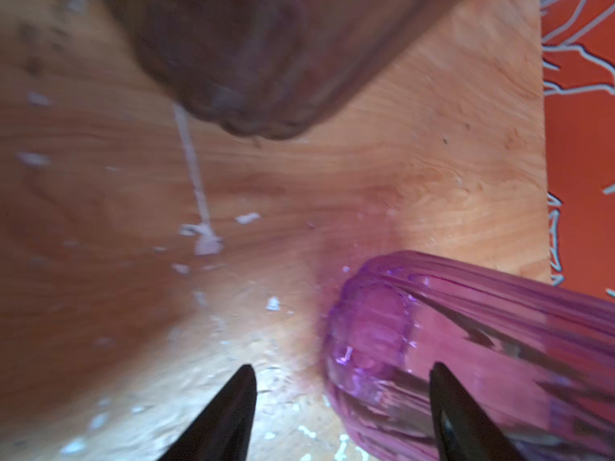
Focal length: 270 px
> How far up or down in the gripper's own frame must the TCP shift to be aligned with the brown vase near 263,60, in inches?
Up by 3.6 in.
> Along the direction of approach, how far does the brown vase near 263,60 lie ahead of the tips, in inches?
1.1 in.
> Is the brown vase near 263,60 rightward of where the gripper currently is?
no
